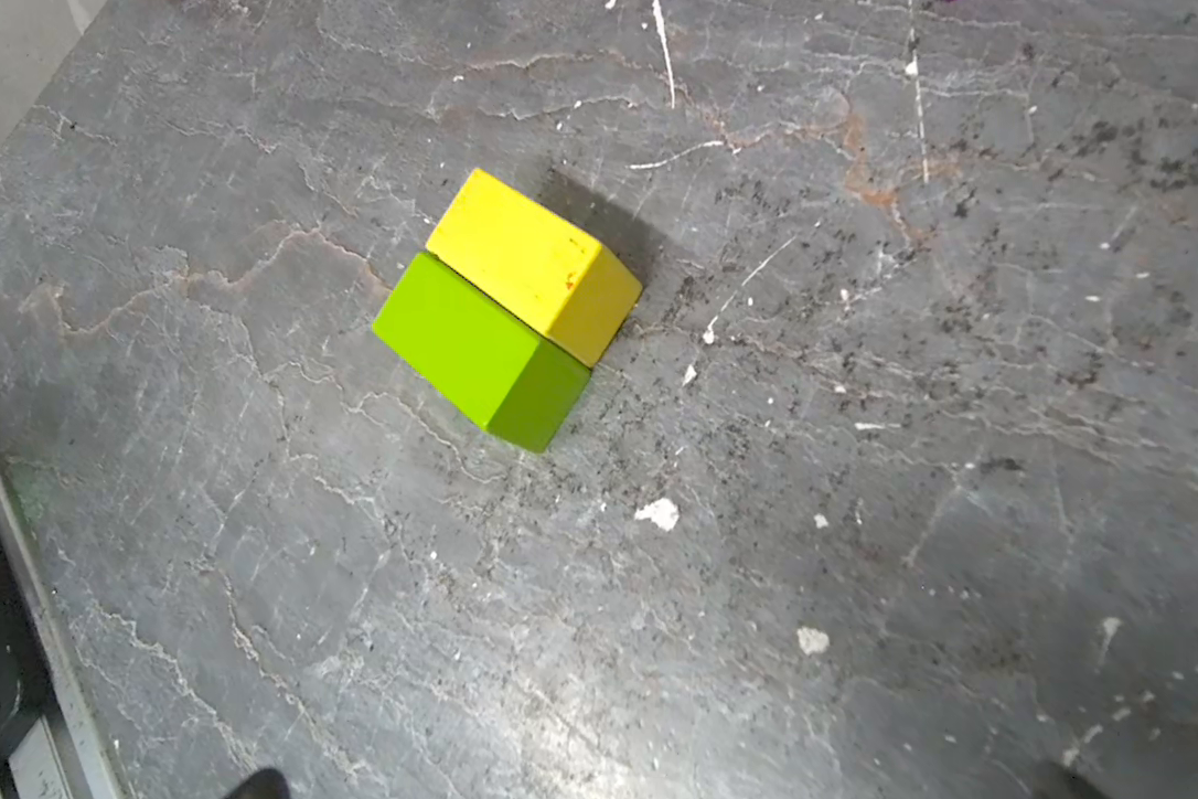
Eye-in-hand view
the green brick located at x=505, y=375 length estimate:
65 millimetres
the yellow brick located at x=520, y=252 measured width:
28 millimetres
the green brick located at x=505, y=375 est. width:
29 millimetres
